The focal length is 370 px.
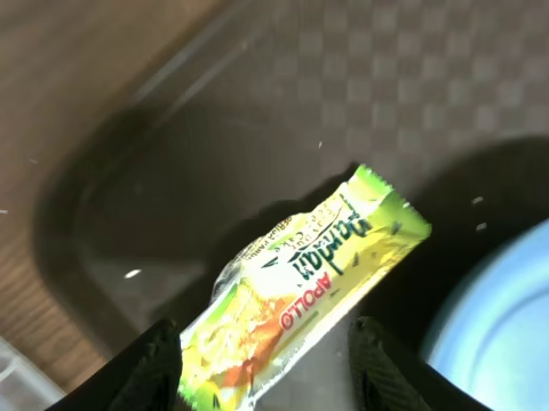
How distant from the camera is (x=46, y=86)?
19.3 cm

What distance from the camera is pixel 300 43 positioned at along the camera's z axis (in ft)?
0.62

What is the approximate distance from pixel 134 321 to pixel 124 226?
48 mm

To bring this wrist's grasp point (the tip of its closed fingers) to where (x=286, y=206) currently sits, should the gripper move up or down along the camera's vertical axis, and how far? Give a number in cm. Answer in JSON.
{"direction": "up", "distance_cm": 3.4}

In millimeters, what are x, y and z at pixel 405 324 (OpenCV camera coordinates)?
(63, 58, 180)

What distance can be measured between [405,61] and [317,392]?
170 millimetres

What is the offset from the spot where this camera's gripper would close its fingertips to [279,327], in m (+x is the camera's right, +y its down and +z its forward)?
(0.007, 0.022, 0.075)

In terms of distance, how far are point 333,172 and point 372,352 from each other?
118mm

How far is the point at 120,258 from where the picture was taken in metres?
0.18

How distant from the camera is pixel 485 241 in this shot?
0.18m

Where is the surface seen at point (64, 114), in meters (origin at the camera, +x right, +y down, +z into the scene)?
(-0.111, -0.048, 0.191)

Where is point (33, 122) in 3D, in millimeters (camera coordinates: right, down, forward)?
(-128, -44, 191)

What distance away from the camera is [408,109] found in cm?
18.8

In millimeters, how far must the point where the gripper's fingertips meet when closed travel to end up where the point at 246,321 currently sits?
78

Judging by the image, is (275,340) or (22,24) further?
(22,24)

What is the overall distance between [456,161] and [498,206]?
0.03 metres

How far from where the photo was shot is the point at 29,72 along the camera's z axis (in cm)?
19.3

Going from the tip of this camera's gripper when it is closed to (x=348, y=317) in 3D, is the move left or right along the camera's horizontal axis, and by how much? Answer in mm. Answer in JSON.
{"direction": "right", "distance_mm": 40}

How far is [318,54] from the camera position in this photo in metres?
0.19

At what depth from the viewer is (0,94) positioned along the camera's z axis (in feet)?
0.63

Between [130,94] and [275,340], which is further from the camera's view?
[130,94]

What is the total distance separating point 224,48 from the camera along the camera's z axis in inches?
7.50

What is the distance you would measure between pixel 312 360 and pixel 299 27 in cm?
16.7

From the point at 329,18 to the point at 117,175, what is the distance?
0.14 metres

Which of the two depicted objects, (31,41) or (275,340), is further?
(31,41)
